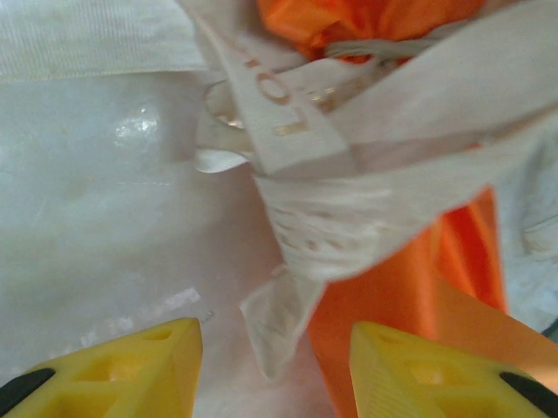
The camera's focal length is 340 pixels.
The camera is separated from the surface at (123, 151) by 104 mm.
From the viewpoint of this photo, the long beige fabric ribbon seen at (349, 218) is 71 mm away.
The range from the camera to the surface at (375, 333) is 81 mm.
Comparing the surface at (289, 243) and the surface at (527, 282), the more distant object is the surface at (527, 282).
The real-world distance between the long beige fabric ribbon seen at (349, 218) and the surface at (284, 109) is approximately 29 mm.
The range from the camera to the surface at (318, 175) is 78 mm.
